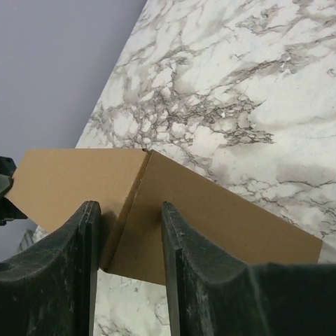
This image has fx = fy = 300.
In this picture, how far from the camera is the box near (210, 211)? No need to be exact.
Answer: 16 cm
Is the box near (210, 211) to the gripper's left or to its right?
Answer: Right
